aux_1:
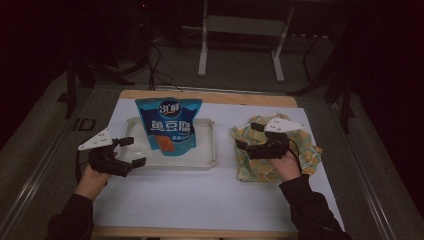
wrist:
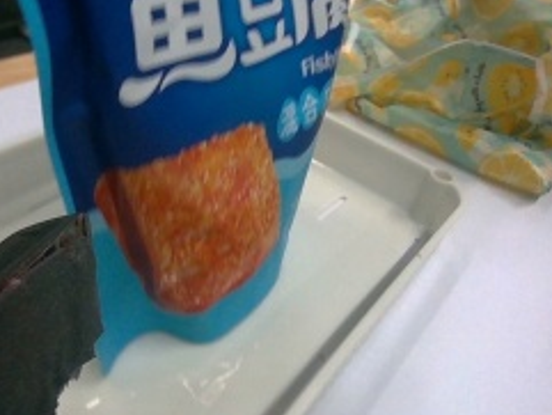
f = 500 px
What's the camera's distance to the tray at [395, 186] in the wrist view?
330 mm

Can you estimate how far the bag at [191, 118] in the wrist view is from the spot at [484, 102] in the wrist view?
299 mm

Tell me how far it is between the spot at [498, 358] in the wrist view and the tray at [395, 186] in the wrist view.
125 mm

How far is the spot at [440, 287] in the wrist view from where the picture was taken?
286 mm

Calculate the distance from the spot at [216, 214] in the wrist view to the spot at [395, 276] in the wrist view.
139 mm

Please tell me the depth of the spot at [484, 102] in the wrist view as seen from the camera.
385 mm

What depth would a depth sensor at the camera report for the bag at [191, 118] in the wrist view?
160 mm

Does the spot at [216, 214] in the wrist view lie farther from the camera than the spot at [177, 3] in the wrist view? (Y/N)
Y

